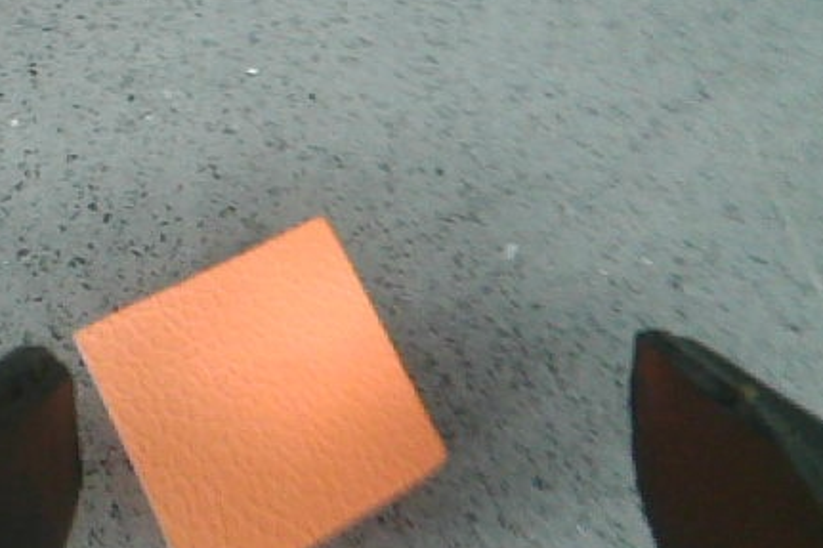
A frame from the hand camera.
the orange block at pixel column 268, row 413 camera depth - 8 inches
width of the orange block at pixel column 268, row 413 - 2 inches
